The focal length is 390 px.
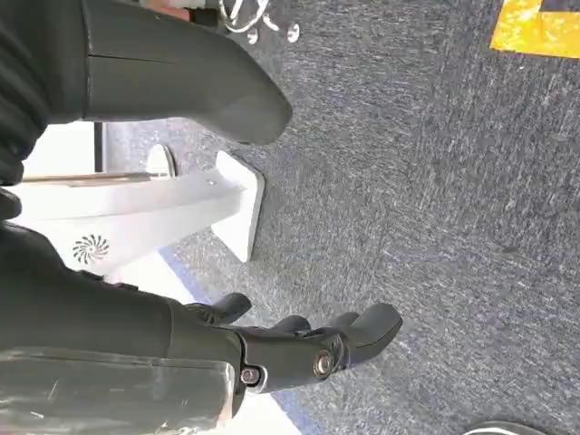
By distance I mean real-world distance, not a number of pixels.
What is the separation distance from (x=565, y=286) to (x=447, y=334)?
0.825 ft

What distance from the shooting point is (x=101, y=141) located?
8.956ft

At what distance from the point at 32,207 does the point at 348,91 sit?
0.830 m

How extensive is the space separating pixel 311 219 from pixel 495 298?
0.510 meters

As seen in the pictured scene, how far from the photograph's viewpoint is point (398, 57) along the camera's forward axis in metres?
0.811

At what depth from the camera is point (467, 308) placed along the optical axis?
0.760m

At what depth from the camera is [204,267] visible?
1646 mm

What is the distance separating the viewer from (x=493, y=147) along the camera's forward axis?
0.685 metres

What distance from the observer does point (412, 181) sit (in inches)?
32.38

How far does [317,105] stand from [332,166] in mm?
161

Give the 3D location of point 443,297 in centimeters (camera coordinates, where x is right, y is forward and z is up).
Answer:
(31.4, 79.8, -16.4)

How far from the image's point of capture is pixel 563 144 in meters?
0.601

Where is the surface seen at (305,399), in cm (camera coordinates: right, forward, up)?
(5.0, 121.0, -56.5)

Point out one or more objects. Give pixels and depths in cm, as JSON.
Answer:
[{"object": "carpet", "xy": [468, 200], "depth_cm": 73.2}]

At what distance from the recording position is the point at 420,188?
0.809m

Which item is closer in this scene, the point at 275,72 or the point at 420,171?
the point at 420,171

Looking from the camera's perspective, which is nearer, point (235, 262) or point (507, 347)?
point (507, 347)

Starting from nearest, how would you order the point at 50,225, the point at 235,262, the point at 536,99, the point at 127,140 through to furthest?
the point at 536,99
the point at 50,225
the point at 235,262
the point at 127,140
